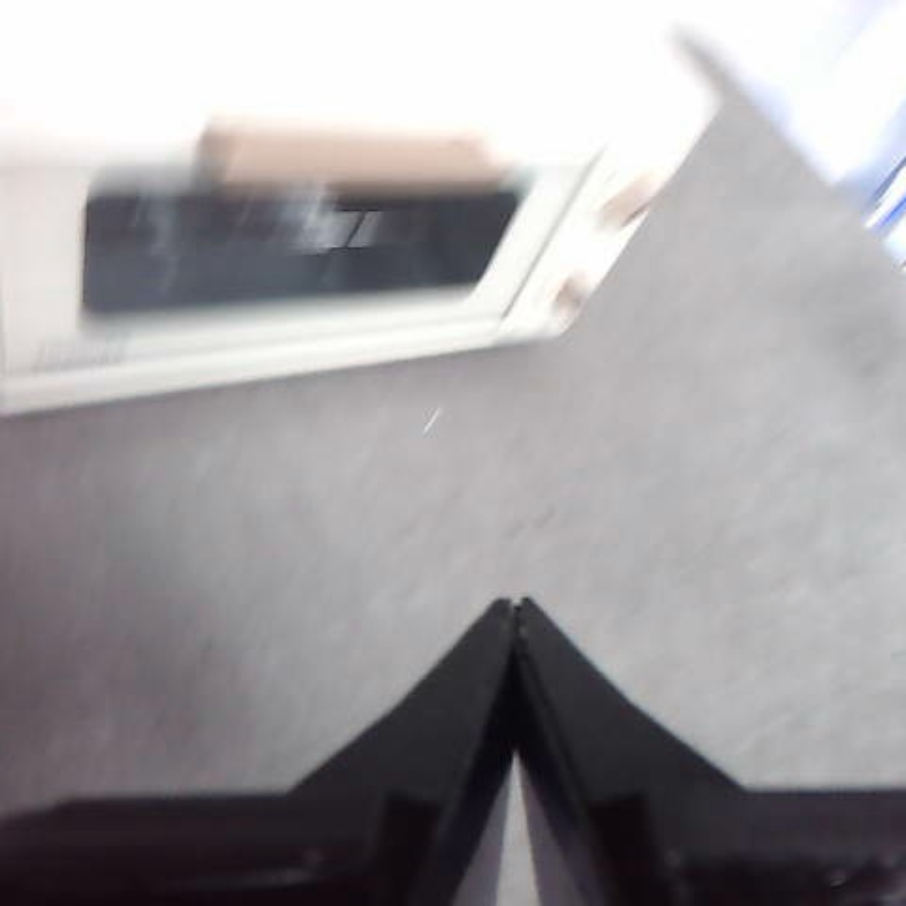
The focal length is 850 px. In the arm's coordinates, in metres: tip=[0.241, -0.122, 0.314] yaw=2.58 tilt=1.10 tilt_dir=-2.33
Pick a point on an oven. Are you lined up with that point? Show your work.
Oven: at (272, 265)
Going straight down, the gripper lands: below the image
Error right in the image ≈ -0.059 m
Error up in the image ≈ 0.294 m
Image right, in the arm's axes = (cos(yaw), sin(yaw)) = (cos(2.58), sin(2.58)) = (-0.846, 0.533)
Image up, in the arm's axes = (-sin(yaw), cos(yaw)) = (-0.533, -0.846)
Move = error right × image right + error up × image up = -0.059 × (-0.846, 0.533) + 0.294 × (-0.533, -0.846) = (-0.107, -0.280) m
Goal = tip + move = (0.241, -0.122) + (-0.107, -0.280) = (0.134, -0.402) m
Length of the move = √((-0.107)² + (-0.280)²) = 0.300 m
Lined up (within 0.02 m)? 0.300 ≥ 0.02, so no
